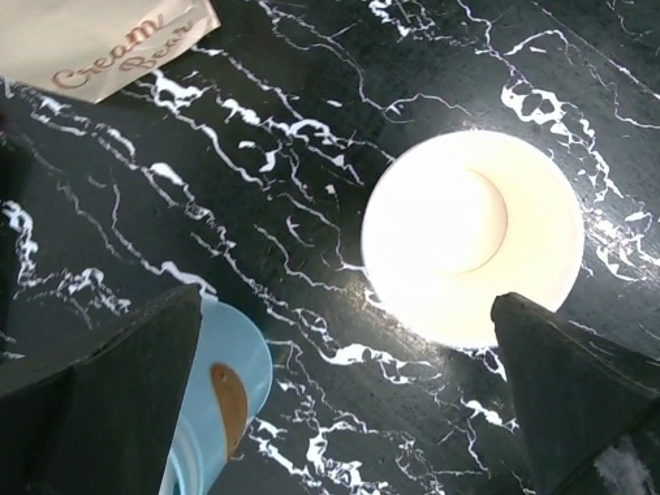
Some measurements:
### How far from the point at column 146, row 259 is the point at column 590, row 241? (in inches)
approx. 12.7 inches

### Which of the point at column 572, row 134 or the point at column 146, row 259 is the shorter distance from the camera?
the point at column 572, row 134

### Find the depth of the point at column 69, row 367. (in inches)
approx. 3.4 inches

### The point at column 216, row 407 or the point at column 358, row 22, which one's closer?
the point at column 216, row 407

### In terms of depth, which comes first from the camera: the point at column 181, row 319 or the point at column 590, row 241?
the point at column 181, row 319

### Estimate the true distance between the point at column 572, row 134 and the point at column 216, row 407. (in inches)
approx. 11.1 inches

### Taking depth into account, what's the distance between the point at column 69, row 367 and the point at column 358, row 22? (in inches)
approx. 12.5 inches

